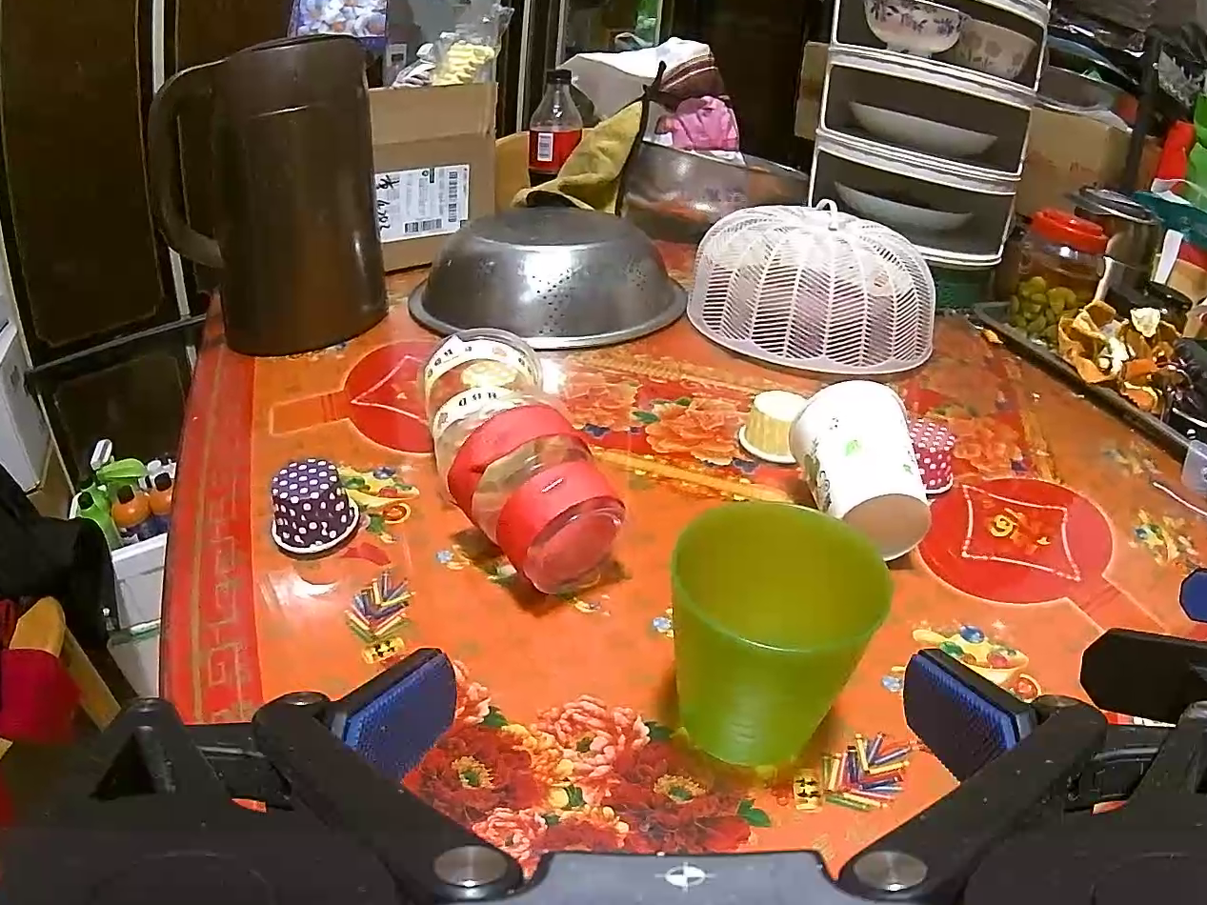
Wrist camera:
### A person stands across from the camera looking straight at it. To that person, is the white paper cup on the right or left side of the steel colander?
left

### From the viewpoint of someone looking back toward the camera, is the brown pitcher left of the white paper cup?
no

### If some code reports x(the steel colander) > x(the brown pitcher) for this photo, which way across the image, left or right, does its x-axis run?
right

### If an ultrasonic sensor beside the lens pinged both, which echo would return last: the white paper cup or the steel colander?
the steel colander

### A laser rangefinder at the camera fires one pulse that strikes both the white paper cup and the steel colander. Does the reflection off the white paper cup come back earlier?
yes

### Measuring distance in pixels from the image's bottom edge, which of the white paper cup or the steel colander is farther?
the steel colander

